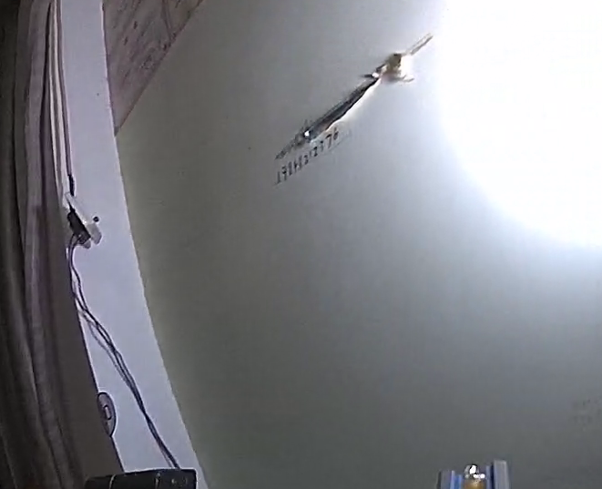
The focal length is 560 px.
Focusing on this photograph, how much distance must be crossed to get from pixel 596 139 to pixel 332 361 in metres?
0.401

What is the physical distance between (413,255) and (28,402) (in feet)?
3.542

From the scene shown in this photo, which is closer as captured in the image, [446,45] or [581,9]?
[581,9]

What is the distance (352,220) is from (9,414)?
1925 mm

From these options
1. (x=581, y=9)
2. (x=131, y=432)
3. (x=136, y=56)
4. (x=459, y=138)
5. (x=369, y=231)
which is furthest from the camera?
(x=136, y=56)

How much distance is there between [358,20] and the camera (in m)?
0.619

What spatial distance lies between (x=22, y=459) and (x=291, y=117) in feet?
6.032

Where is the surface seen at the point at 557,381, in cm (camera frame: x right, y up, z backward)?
(22.3, -11.8, -44.1)

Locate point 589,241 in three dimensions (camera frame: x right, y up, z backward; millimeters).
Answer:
(235, 8, -417)

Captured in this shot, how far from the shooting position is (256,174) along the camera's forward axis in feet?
2.517

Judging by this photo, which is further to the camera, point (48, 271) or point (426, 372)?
point (48, 271)

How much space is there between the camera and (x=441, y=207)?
535 mm

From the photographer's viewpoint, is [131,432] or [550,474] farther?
[131,432]

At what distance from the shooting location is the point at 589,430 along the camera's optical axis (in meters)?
0.417

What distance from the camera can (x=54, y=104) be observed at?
1093 mm

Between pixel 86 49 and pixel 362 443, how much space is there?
3.554 ft

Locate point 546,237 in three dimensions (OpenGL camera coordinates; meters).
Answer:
(0.209, 0.010, -0.448)

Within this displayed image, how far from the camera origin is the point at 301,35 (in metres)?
0.694

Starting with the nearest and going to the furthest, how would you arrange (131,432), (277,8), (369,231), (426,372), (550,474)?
(550,474) < (426,372) < (369,231) < (277,8) < (131,432)

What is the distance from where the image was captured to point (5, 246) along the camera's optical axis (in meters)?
1.345

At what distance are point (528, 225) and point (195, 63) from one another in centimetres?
65.4

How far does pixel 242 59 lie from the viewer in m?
0.797

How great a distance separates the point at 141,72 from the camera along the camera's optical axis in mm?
1074
